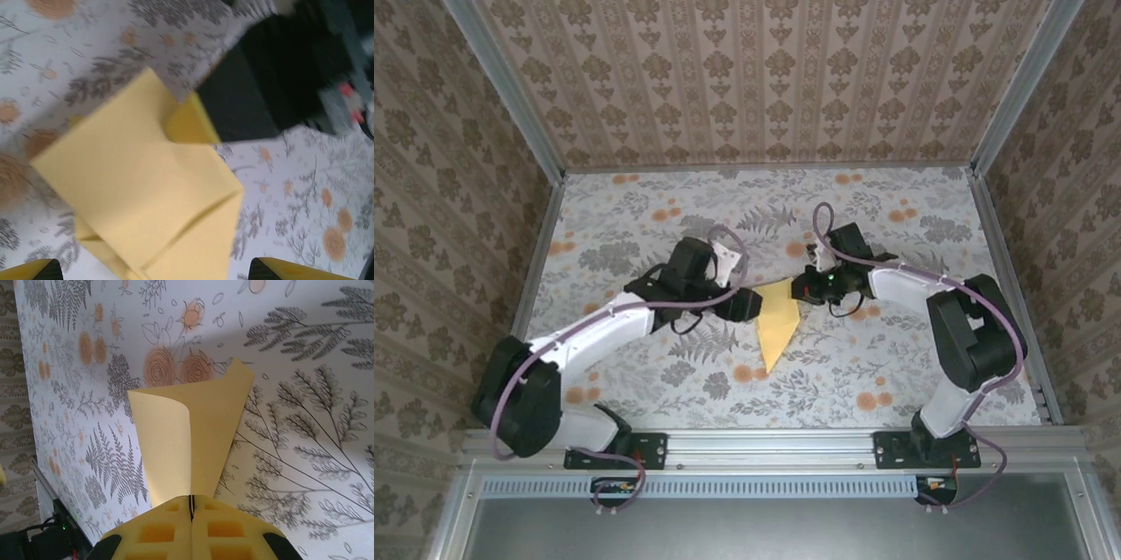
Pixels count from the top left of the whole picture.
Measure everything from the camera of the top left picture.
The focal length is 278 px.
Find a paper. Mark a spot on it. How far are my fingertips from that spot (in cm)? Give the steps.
Where the fingertips would meet: pixel (155, 271), depth ≈ 9.4 cm
Paper: pixel (141, 190), depth ≈ 18.1 cm
Forward = object depth − fingertip depth = 18.1 − 9.4 = 8.7 cm
Right of the fingertips ≈ -0.8 cm
Down from the fingertips ≈ -2.1 cm
Total distance = √(forward² + right² + down²) = √(8.7² + (-0.8)² + (-2.1)²) = 9.0 cm
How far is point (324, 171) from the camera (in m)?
0.35
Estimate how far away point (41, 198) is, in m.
0.20
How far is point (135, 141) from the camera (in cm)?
18.0
